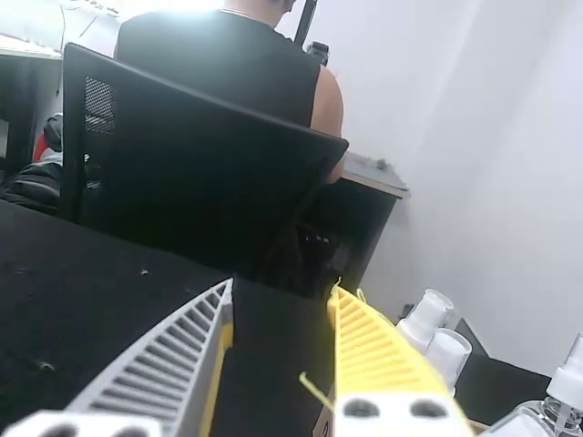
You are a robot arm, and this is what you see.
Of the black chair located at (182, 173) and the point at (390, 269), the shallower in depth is the black chair located at (182, 173).
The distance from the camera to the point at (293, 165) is 64.4 cm.
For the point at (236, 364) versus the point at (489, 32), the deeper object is the point at (489, 32).
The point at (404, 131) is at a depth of 163.8 cm.
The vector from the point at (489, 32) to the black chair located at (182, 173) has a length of 135.6 cm.
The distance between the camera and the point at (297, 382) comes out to 35.3 cm.
